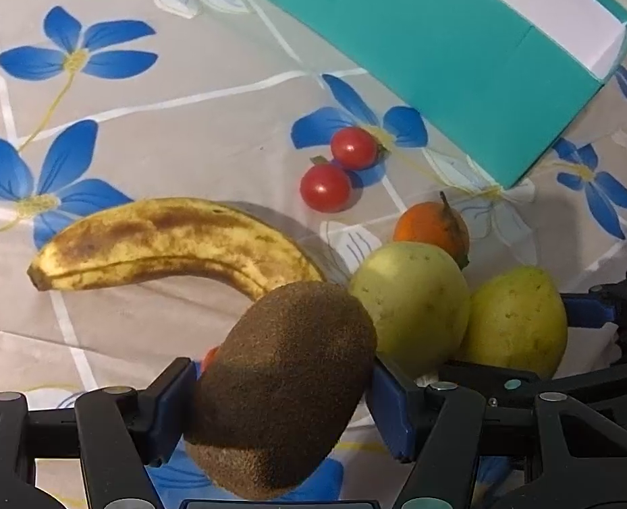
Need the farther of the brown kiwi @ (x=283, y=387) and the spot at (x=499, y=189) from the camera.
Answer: The spot at (x=499, y=189) is the farther one.
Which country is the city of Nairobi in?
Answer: Kenya
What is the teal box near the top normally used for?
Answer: Holding or storing things.
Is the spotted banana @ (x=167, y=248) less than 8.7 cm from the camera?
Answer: No.
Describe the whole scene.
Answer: Several fruits and two small red tomatoes sit on a light tablecloth printed with blue flowers. A brown fuzzy fruit is between the dark jaws of a gripper, with a spotted banana and some round green and orange fruits nearby. A teal box is at the top of the view.
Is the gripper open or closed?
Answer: The gripper's jaws are partly open, with a brown fuzzy fruit between them.
